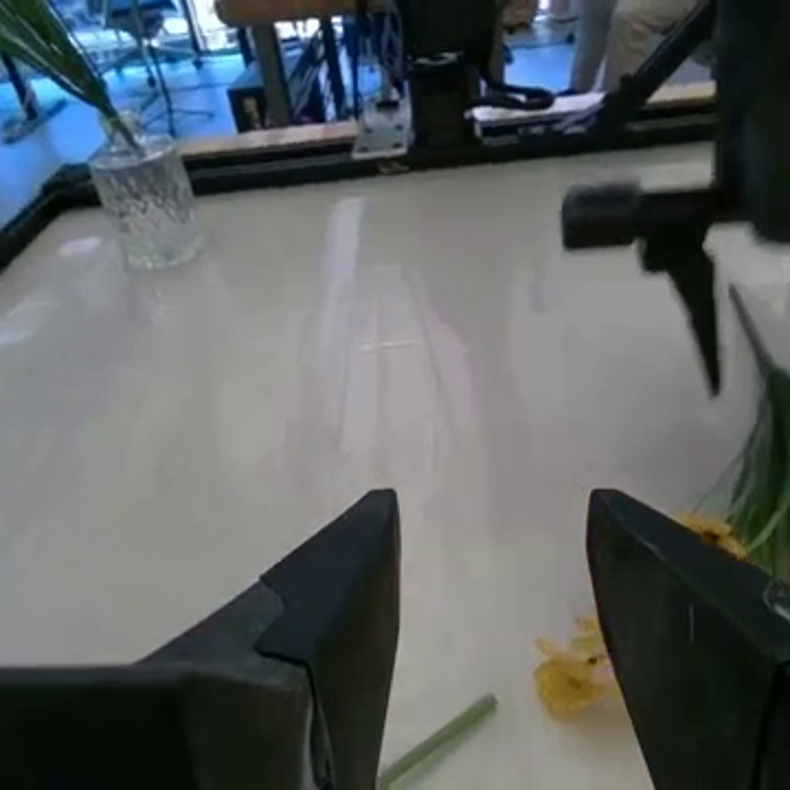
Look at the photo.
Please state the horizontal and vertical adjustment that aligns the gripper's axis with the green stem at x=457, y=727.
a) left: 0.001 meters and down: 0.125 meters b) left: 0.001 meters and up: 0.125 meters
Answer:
a)
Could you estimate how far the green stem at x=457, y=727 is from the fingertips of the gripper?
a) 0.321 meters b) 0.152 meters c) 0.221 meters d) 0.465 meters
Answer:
b)
